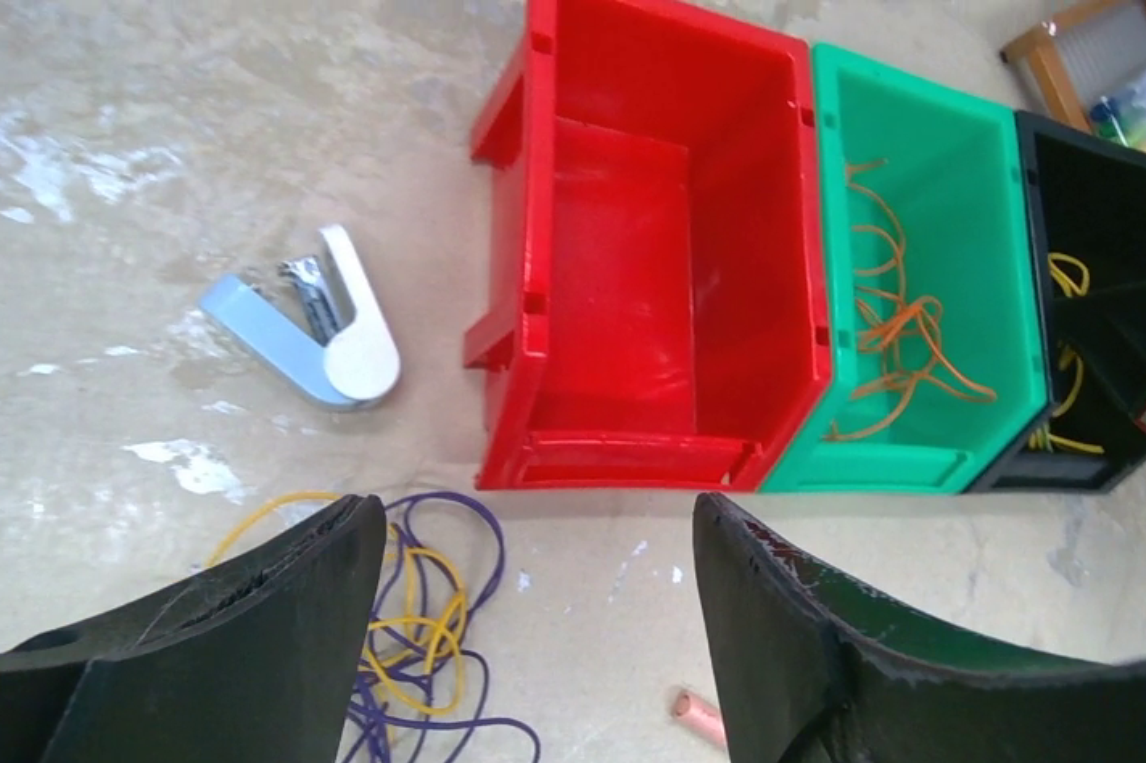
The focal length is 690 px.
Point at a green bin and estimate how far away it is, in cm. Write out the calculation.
Position in the image: (900, 119)
Edge pixels: (899, 491), (947, 87)
Size in pixels = √((947 - 899)² + (491 - 87)²) = 407 px
True size ≈ 18.3 cm
Distance from the camera = focal length × true size / size in pixels = 690 × 18.3 / 407 = 31.0 cm
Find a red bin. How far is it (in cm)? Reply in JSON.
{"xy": [649, 350], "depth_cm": 31.6}
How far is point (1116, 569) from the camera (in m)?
0.426
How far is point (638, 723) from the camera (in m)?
0.288
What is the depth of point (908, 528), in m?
0.364
